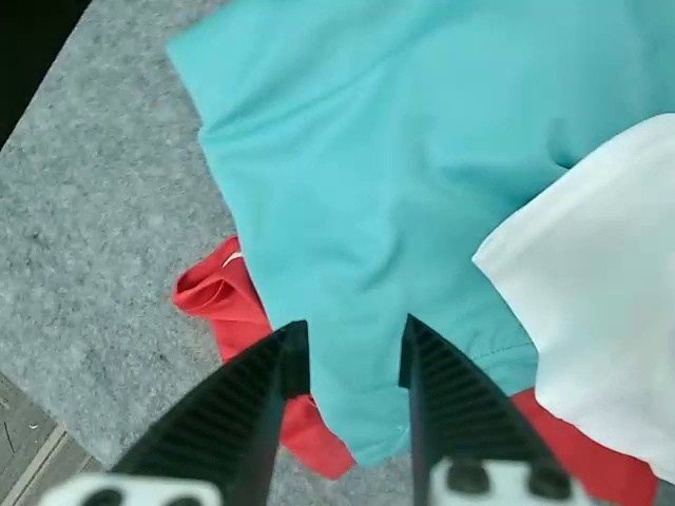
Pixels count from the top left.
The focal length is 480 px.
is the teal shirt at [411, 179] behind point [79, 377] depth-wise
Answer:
Nope.
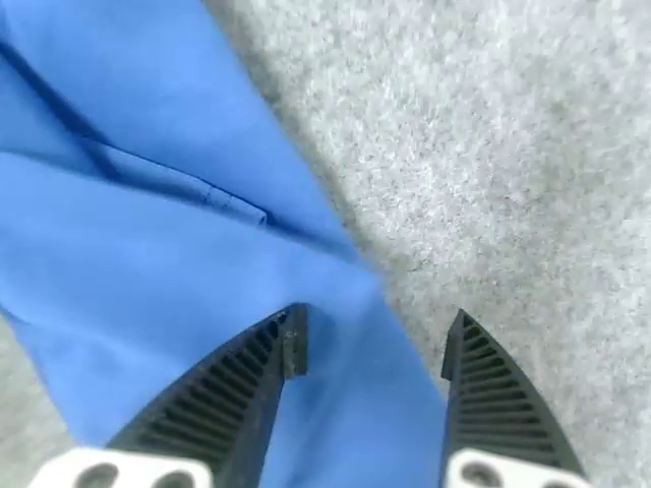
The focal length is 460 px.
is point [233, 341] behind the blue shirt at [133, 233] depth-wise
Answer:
Nope.
